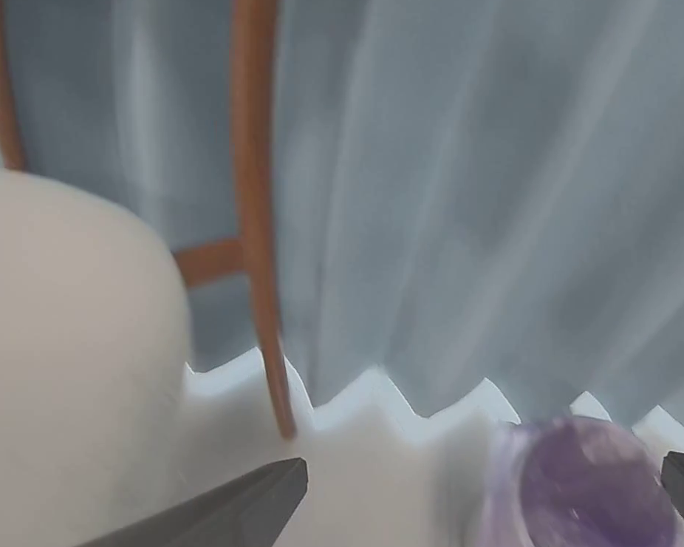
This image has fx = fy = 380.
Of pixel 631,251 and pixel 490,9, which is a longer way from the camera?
pixel 631,251
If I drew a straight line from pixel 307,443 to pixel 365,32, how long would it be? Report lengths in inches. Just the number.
22.3
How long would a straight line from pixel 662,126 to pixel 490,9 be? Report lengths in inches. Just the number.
8.3
